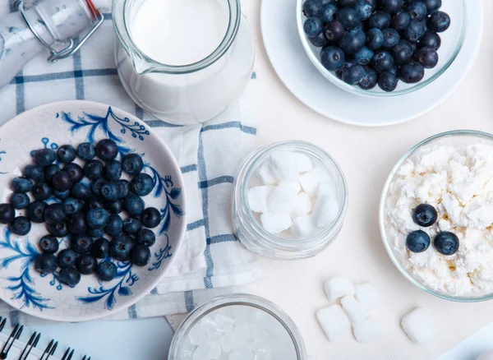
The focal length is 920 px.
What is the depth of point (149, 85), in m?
0.550
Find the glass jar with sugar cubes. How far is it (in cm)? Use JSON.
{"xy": [288, 200], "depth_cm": 57.1}
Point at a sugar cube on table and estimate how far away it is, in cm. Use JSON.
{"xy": [419, 325], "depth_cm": 60.2}
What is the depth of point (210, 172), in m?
0.607
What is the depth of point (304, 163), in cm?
58.5
